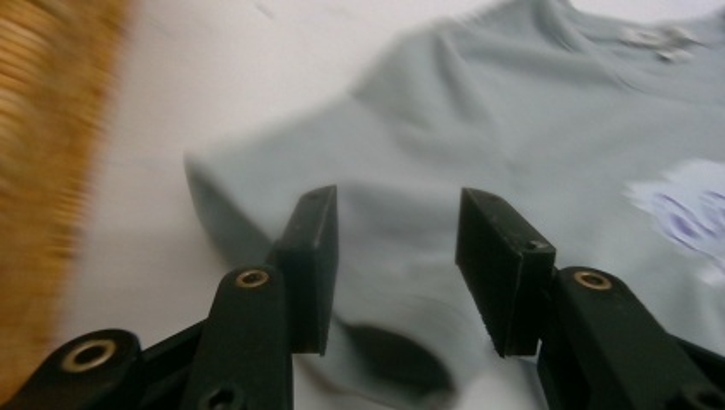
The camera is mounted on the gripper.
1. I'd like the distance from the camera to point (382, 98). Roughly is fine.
20 cm
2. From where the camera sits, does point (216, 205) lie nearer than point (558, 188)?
yep
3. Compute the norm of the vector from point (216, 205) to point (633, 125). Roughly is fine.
23 cm
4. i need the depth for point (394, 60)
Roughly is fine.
22 cm
